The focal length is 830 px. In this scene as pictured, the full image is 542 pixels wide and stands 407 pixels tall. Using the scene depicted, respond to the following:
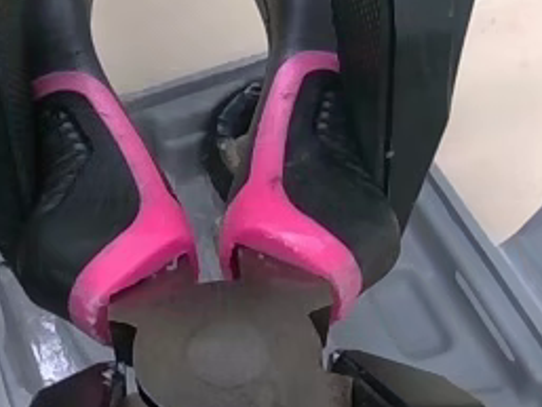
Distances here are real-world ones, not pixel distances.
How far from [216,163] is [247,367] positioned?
0.449 feet

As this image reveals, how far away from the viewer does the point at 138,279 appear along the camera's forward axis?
9.9cm

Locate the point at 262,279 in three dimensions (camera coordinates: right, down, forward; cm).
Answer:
(-0.1, 0.9, 10.0)

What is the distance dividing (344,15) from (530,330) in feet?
0.347

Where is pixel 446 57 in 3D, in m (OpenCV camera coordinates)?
(0.021, -0.017, 0.109)

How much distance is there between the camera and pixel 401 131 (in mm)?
110

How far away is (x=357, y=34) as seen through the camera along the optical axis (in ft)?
0.374

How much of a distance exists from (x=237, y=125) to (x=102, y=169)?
0.123 m

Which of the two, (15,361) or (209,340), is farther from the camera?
(15,361)

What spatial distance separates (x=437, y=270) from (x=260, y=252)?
0.117 meters

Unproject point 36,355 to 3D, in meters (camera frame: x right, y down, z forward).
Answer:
(-0.057, 0.037, 0.195)

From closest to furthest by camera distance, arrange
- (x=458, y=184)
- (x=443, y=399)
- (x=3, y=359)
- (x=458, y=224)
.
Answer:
(x=443, y=399)
(x=3, y=359)
(x=458, y=224)
(x=458, y=184)

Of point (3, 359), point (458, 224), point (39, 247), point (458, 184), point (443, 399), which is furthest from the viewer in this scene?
point (458, 184)

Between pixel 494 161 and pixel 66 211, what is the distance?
0.559ft

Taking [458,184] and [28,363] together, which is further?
[458,184]

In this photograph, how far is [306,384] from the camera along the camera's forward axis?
0.088 meters

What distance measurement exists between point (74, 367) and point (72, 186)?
100 mm

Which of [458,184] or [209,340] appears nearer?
[209,340]

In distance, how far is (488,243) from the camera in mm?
205

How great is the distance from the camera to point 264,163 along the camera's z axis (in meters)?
0.109

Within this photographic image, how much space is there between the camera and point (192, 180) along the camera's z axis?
22.8 centimetres

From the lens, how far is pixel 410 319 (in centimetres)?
20.3

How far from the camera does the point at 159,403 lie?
85 millimetres
